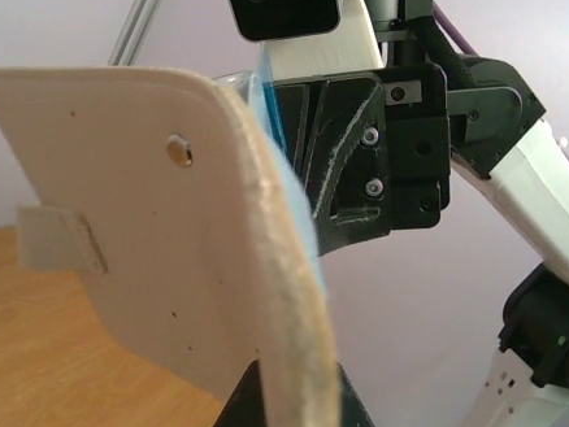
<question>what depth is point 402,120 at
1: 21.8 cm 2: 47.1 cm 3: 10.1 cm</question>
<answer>1</answer>
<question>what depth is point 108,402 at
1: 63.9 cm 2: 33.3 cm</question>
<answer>1</answer>
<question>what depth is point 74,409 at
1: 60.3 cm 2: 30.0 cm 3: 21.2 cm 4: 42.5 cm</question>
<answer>1</answer>
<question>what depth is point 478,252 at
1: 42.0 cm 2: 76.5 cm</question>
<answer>2</answer>
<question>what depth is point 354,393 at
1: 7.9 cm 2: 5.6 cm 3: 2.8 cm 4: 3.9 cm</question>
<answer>1</answer>
